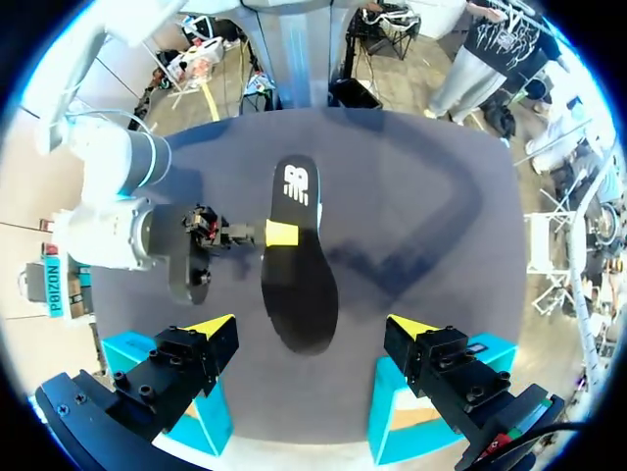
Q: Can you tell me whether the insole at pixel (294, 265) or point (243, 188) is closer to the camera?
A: The insole at pixel (294, 265).
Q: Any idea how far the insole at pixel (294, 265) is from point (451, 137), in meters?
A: 0.592 meters.
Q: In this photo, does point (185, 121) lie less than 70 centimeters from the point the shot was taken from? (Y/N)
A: N.
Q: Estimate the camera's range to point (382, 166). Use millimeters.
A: 458 millimeters.
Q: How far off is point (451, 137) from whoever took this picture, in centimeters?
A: 45.9 centimeters.
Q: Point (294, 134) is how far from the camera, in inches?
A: 18.7 inches.
